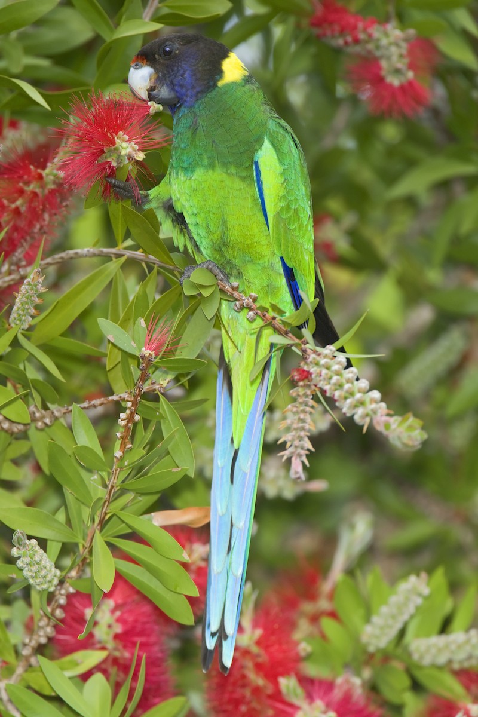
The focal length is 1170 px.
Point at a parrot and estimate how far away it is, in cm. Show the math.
Pixel: (247, 248)
Opposite edges: (217, 42), (230, 665)
Size in the image = sqrt((230 - 217)^2 + (665 - 42)^2) = 623 px
True size ≈ 36.6 cm
Depth = focal length * true size / size in the image = 1170 * 36.6 / 623 = 68.7 cm
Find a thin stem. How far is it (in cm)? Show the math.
Pixel: (89, 544)
Opposite edges: (0, 693), (152, 355)
Size in the image = sqrt((152 - 0)^2 + (693 - 355)^2) = 371 px
True size ≈ 19.2 cm
Depth = focal length * true size / size in the image = 1170 * 19.2 / 371 = 60.5 cm
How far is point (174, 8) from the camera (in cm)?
68.9
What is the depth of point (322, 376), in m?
0.571
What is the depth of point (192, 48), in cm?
73.0
